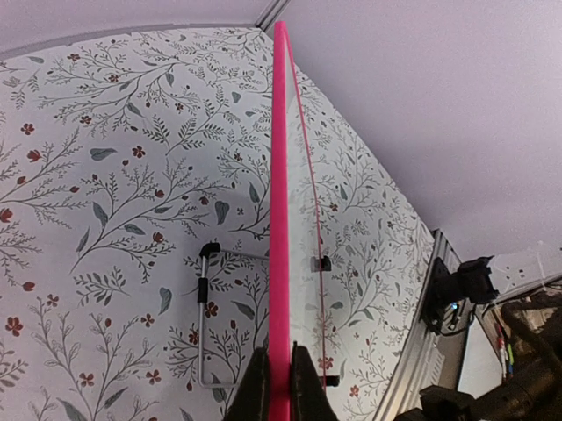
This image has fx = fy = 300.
Of point column 390, row 33 and point column 143, row 117, the camera is closer to point column 143, row 117.
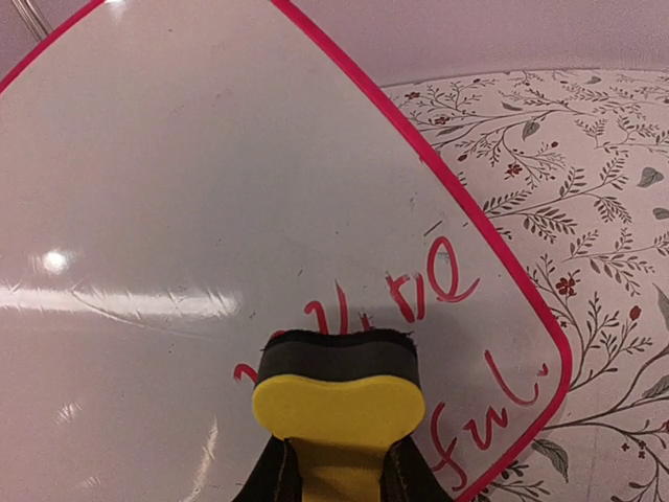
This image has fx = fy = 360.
Of point column 613, row 66 and point column 559, row 265, the camera is closer to point column 559, row 265.
